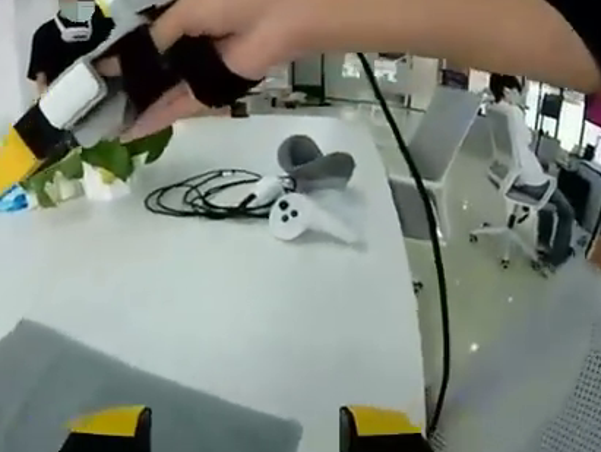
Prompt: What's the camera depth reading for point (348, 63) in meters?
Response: Approx. 5.67 meters.

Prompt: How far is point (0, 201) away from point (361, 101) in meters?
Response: Approx. 6.24 meters.

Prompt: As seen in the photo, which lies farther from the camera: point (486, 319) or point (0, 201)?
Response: Point (486, 319).

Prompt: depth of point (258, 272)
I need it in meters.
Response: Approx. 0.36 meters.

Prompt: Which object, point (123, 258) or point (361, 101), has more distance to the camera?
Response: Point (361, 101).

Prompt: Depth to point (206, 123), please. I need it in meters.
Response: Approx. 1.33 meters.

